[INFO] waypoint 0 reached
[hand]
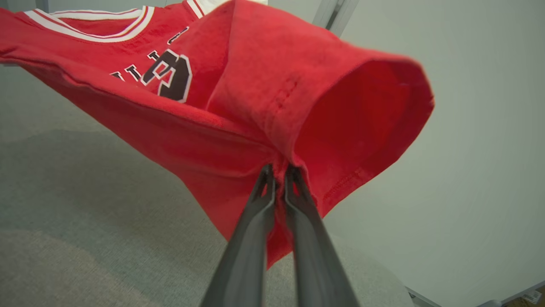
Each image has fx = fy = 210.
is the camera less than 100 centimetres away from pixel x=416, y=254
yep
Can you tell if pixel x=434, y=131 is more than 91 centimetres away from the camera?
nope
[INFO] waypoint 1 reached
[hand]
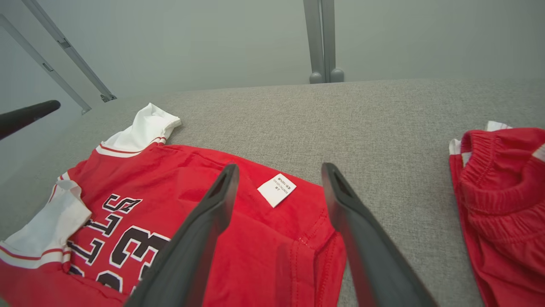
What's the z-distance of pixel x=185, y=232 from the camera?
~7.0 centimetres
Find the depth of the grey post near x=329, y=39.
~51.7 centimetres
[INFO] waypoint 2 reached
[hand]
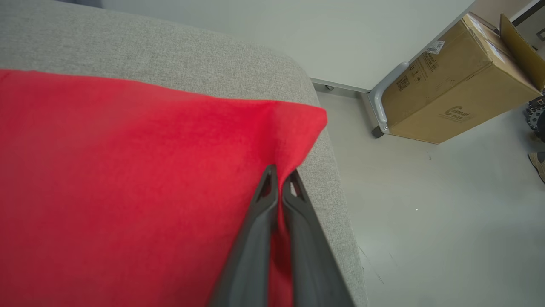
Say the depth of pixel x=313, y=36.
~59.2 centimetres
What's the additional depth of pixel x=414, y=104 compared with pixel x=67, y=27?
~64.3 centimetres
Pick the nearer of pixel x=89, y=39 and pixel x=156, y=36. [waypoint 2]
pixel x=89, y=39
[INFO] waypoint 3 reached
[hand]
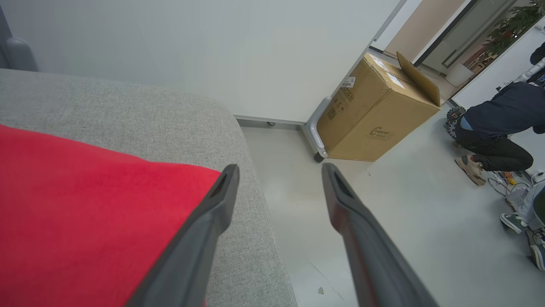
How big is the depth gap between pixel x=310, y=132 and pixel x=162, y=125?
~70.7 centimetres
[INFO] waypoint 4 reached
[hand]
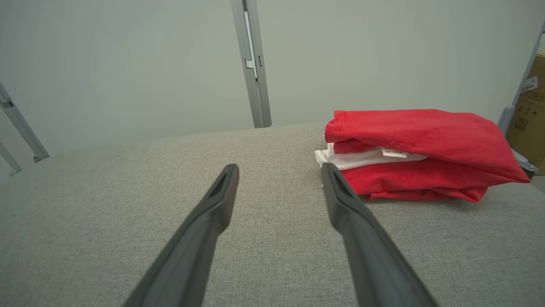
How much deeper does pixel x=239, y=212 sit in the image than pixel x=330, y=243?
~4.5 centimetres
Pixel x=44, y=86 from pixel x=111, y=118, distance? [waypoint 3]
~8.0 centimetres
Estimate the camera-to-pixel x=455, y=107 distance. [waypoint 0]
~41.4 centimetres
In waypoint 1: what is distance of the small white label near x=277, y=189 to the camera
~19.8 centimetres
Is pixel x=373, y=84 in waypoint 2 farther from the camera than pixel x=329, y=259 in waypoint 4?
yep
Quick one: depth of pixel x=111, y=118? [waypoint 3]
~24.4 centimetres
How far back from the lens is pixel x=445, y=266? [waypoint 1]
~14.1 centimetres
